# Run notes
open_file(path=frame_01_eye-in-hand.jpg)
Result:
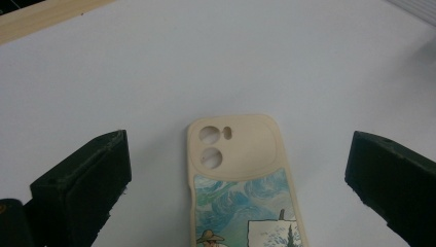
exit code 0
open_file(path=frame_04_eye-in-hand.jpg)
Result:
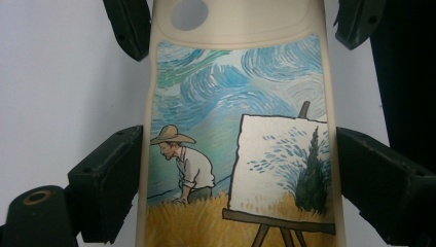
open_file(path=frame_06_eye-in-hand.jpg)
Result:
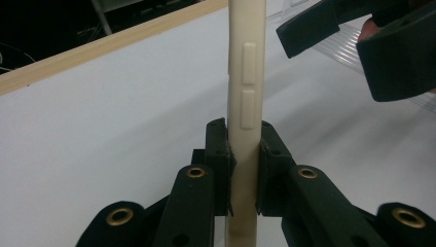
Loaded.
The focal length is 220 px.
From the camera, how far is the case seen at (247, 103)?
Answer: As far as I can tell, the case seen at (247, 103) is 8.2 centimetres from the camera.
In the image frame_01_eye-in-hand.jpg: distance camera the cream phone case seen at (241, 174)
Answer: The image puts the cream phone case seen at (241, 174) at a depth of 17.8 centimetres.
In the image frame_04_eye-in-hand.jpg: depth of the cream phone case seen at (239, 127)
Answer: The cream phone case seen at (239, 127) appears at a camera distance of 7.9 centimetres.
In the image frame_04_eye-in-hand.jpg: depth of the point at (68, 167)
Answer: As far as I can tell, the point at (68, 167) is 20.7 centimetres from the camera.
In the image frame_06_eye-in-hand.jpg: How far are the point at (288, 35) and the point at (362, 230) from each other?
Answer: The distance from the point at (288, 35) to the point at (362, 230) is 14.1 centimetres.
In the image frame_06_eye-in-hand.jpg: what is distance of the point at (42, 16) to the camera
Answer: The point at (42, 16) is at a depth of 110.3 centimetres.
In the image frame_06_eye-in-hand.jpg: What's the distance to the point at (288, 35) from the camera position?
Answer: The range from the camera to the point at (288, 35) is 15.9 centimetres.
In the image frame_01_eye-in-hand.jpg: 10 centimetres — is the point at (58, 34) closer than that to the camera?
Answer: no
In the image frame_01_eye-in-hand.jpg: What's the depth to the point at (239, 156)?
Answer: The point at (239, 156) appears at a camera distance of 18.6 centimetres.
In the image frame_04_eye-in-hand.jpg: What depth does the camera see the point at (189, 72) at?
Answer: The point at (189, 72) appears at a camera distance of 8.4 centimetres.
